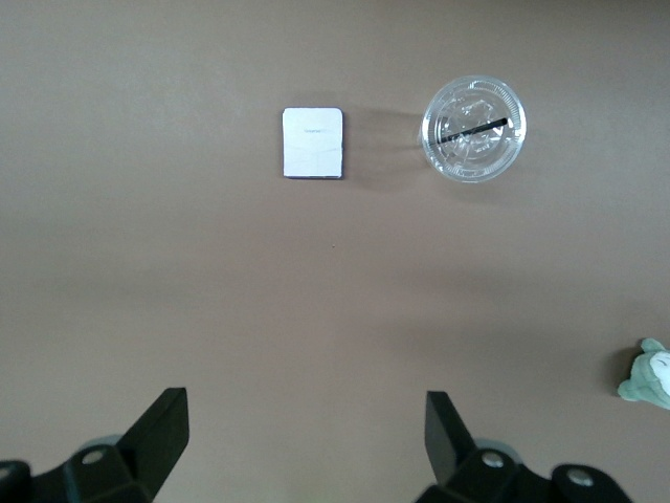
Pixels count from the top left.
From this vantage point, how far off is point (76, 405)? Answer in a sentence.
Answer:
The distance from the camera to point (76, 405) is 610 mm.
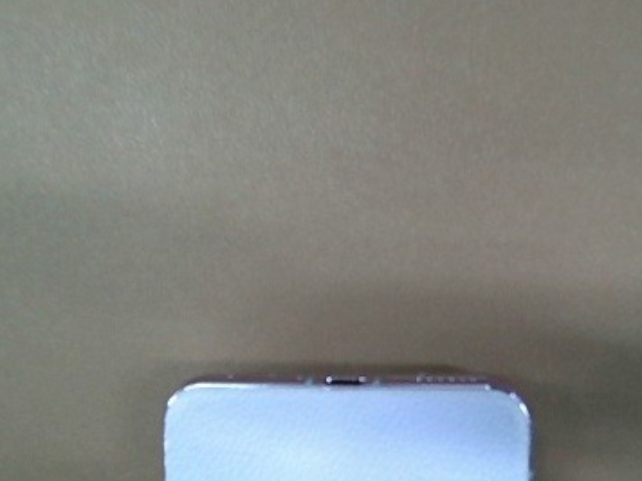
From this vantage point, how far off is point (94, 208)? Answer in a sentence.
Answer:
The distance from the camera to point (94, 208) is 168 mm.
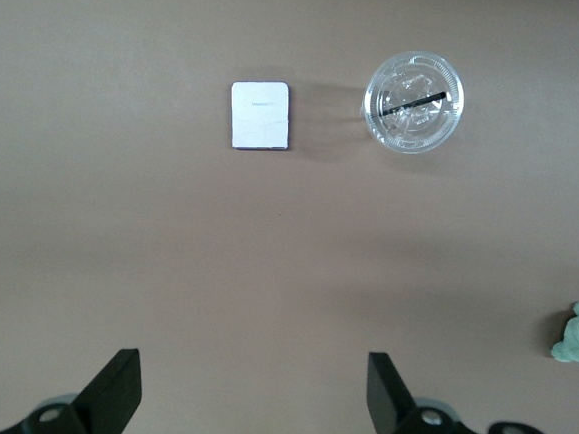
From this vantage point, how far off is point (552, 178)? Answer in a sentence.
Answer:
The distance from the camera to point (552, 178) is 539 mm.
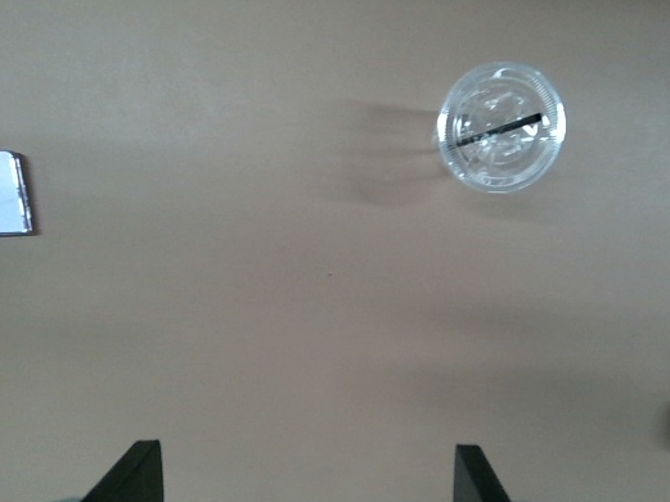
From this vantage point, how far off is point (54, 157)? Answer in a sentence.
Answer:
The distance from the camera to point (54, 157) is 535 mm.
